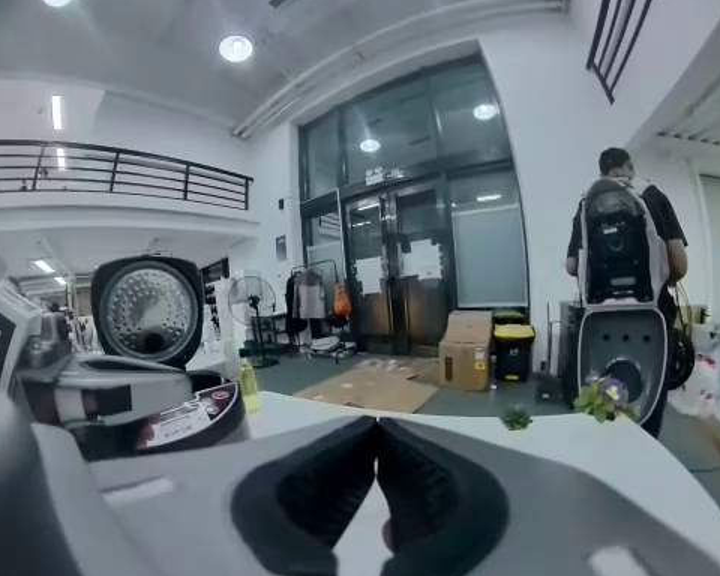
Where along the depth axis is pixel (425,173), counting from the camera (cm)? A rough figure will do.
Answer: 284 cm
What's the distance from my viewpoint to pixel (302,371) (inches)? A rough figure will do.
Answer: 118 in
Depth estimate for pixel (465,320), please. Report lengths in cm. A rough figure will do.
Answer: 234 cm
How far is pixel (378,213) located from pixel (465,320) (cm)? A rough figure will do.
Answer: 199 cm
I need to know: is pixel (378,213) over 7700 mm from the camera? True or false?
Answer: false
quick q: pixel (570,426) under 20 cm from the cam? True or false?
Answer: false
